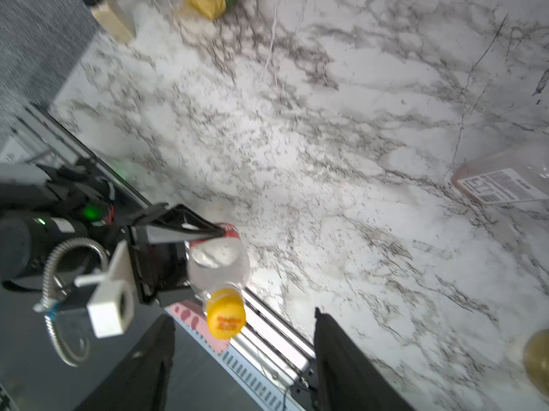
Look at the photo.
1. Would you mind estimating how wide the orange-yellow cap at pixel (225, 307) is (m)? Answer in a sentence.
A gripper closing on the orange-yellow cap at pixel (225, 307) needs an opening of about 0.031 metres.
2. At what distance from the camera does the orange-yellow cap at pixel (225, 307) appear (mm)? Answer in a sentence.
The depth of the orange-yellow cap at pixel (225, 307) is 186 millimetres.
